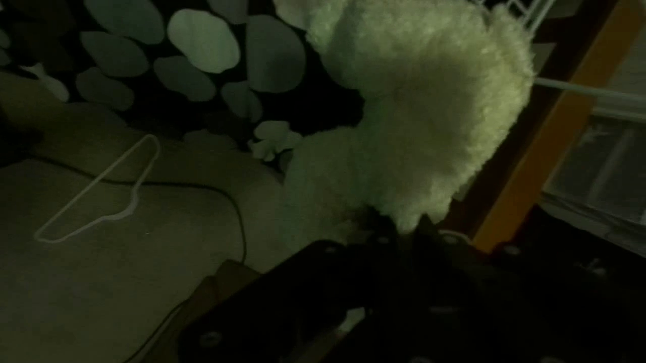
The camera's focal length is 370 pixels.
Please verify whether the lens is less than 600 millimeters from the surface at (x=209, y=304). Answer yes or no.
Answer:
no
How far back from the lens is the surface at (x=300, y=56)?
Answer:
around 453 millimeters
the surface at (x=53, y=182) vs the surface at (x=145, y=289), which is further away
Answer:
the surface at (x=145, y=289)
